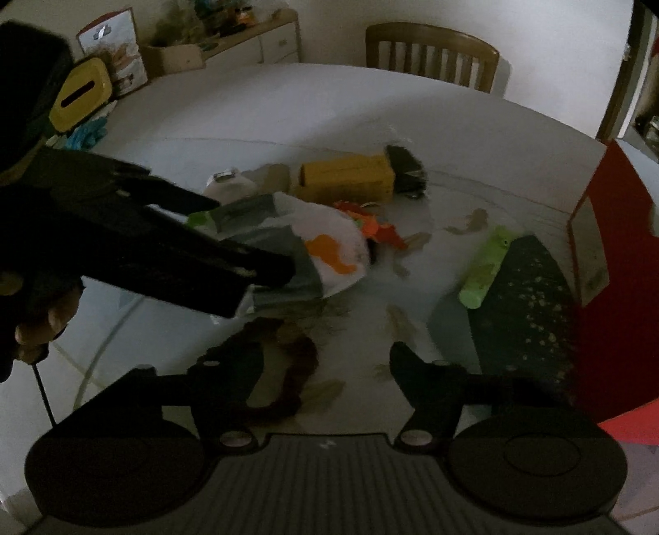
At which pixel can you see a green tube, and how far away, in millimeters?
(484, 268), 195 millimeters

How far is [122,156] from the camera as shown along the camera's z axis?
0.35 m

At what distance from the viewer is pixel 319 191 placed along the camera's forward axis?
0.756 ft

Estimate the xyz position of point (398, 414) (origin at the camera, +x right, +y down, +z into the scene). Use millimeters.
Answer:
(40, 78, 158)

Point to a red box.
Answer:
[609,263]

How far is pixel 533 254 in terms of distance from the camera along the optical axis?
21.8 cm

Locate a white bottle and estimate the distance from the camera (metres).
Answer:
[229, 187], 0.235 metres

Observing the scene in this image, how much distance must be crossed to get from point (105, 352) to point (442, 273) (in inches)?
10.13

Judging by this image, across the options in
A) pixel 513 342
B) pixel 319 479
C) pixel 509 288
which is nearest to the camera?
pixel 319 479

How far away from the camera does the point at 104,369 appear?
6.89 inches

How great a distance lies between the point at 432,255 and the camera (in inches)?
8.71

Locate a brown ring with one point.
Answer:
(288, 378)

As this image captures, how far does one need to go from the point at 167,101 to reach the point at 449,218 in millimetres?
530

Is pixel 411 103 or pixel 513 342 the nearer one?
pixel 513 342

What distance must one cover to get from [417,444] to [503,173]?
321 millimetres

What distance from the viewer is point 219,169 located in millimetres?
298

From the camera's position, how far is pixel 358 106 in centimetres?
36.9

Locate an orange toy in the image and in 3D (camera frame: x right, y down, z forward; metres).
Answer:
(379, 230), at (0.037, -0.032, 0.214)

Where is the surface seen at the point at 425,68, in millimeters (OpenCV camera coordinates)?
(347, -728, 866)

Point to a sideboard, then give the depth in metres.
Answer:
(246, 37), 0.688 metres

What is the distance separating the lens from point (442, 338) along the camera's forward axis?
183 millimetres

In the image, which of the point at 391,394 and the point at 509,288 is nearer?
the point at 391,394

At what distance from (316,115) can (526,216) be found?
27.3cm
